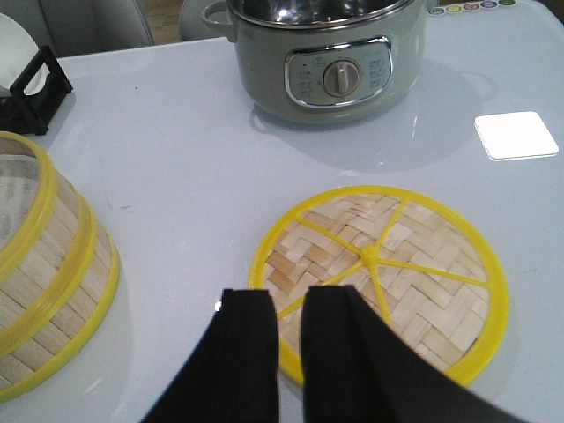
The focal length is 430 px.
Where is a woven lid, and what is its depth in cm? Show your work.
Position in the image: (418, 262)
Edge pixels: (249, 283), (505, 285)
Size in pixels = √((505 - 249)² + (285 - 283)²) = 256 px
True size ≈ 21.7 cm
Depth = focal length · true size / size in pixels = 430 · 21.7 / 256 = 36.4 cm
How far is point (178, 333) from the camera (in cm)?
39.3
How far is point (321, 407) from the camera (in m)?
0.08
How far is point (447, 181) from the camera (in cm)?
47.4
